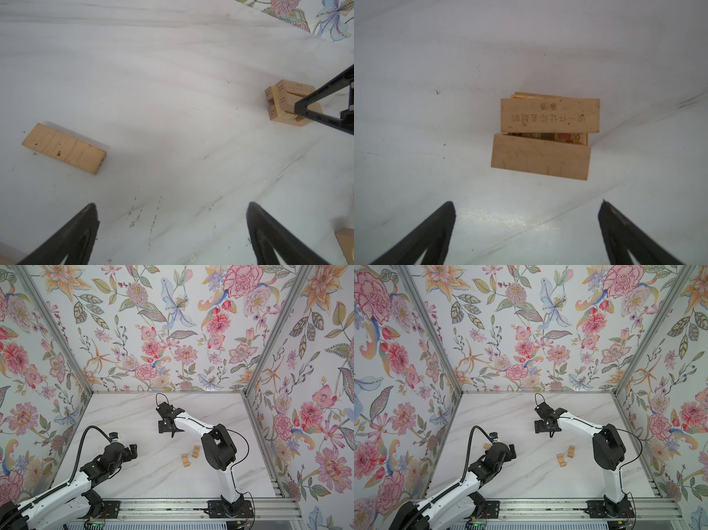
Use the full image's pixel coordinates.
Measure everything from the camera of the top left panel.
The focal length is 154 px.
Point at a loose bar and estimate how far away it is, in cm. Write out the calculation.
Location: (64, 148)
Edge pixels: (29, 134), (102, 163)
Size in pixels = sqrt((102 - 29)**2 + (163 - 134)**2) = 79 px
Real size ~ 7.8 cm
Depth = focal length * real size / size in pixels = 154 * 7.8 / 79 = 15.2 cm
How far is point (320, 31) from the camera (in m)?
0.52
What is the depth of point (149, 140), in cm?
20.3
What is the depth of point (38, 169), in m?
0.16
